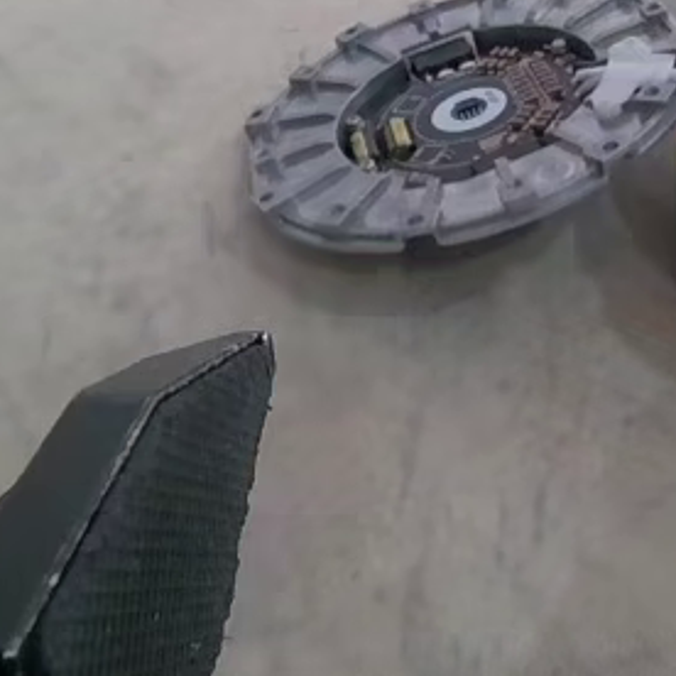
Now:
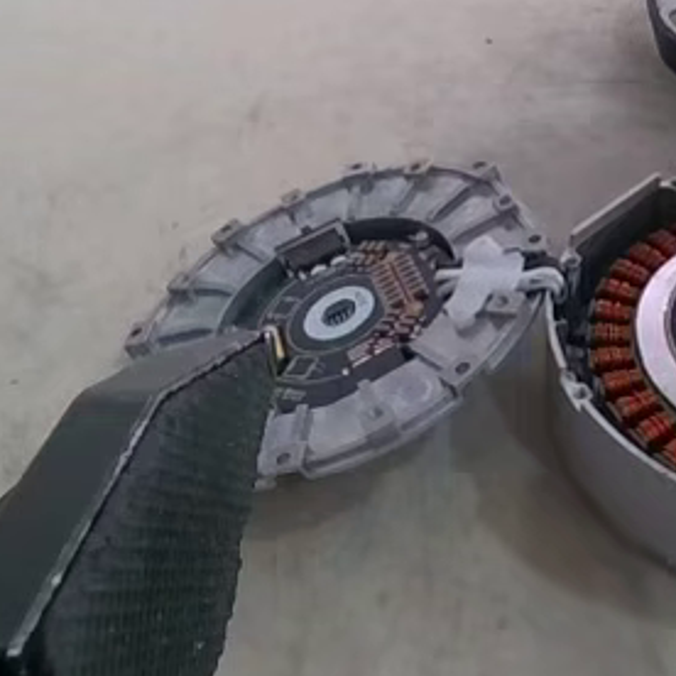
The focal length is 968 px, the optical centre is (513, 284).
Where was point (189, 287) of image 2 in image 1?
[312, 79]
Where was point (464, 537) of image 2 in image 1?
[589, 335]
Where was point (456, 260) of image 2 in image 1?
[599, 60]
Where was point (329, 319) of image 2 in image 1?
[458, 114]
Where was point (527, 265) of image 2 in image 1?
out of view
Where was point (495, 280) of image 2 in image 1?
[645, 74]
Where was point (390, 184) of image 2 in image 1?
out of view
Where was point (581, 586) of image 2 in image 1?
out of view
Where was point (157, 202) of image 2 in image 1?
[277, 8]
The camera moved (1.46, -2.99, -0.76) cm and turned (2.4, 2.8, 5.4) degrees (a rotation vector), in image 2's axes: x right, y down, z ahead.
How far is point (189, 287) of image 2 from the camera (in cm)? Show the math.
In image 1: (312, 79)
Lens distortion: small
With the camera's turn undone = (312, 79) rotated by (-2.4, -2.8, -5.4) degrees = (247, 141)
Shift in y = 141 - 287 = -146 px
Pixels from centre = 141 - 284 = -143 px
Depth = (focal length * move down - pixels from centre * move ahead) / shift = (968 * (-2.99) - (-143) * (-0.76)) / (-146) = (-2894.32 - 108.68) / (-146) = -3003 / (-146) = 20.6 cm
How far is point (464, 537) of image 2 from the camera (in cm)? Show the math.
In image 1: (589, 335)
Lens distortion: small
With the camera's turn undone = (589, 335) rotated by (-2.4, -2.8, -5.4) degrees = (548, 370)
Shift in y = 370 - 537 = -167 px
Pixels from centre = 370 - 284 = 86 px
Depth = (focal length * move down - pixels from centre * move ahead) / shift = (968 * (-2.99) - 86 * (-0.76)) / (-167) = (-2894.32 - (-65.36)) / (-167) = -2828.96 / (-167) = 16.9 cm
